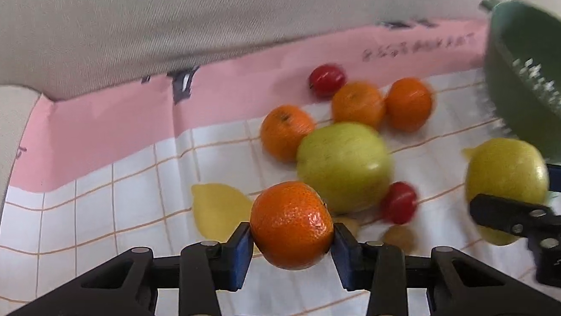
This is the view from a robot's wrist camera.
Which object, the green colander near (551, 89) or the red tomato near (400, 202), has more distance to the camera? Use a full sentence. Checking the green colander near (551, 89) against the red tomato near (400, 202), the farther from the camera turns out to be the green colander.
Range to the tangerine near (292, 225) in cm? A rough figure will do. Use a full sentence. The tangerine near (292, 225) is at a depth of 12 centimetres.
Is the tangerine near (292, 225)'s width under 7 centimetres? Yep.
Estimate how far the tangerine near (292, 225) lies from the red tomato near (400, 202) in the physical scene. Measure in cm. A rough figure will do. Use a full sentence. The distance of the red tomato near (400, 202) from the tangerine near (292, 225) is about 12 centimetres.
